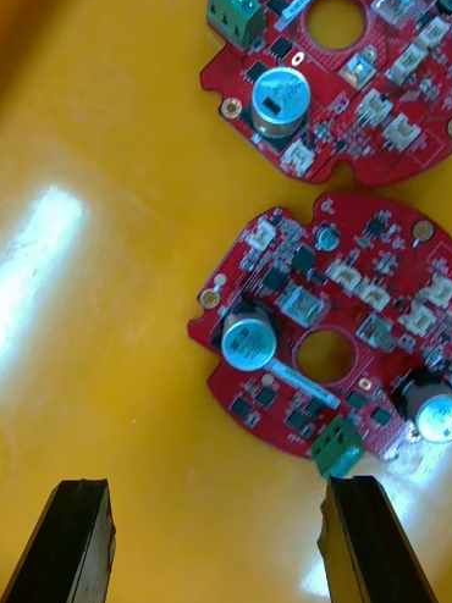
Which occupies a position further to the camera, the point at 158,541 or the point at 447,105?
the point at 158,541

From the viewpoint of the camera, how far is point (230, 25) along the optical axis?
13.6 cm

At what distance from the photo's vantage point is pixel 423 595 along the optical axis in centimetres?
7.6

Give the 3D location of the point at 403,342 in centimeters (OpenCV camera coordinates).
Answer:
(5.7, 1.3, 15.5)

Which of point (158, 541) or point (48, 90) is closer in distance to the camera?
point (48, 90)

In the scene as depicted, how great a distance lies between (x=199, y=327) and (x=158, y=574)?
0.091 meters

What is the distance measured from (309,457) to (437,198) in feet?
0.321

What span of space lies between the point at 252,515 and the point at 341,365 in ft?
0.204

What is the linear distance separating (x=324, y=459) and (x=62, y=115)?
138 mm

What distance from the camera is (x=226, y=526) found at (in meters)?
0.173

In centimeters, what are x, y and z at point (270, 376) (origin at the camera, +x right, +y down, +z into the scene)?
(1.5, 2.4, 16.0)

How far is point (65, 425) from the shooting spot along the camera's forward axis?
0.162m

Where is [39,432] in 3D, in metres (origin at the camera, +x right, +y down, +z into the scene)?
(-0.062, 0.043, 0.162)

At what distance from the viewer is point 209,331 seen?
0.508ft

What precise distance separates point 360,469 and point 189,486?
0.197 feet

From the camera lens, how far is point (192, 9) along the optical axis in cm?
14.4

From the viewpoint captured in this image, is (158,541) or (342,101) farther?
(158,541)

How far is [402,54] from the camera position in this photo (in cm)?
13.6

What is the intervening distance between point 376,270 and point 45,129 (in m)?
0.113

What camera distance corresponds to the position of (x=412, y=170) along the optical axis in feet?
0.469

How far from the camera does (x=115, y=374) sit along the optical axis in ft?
0.527
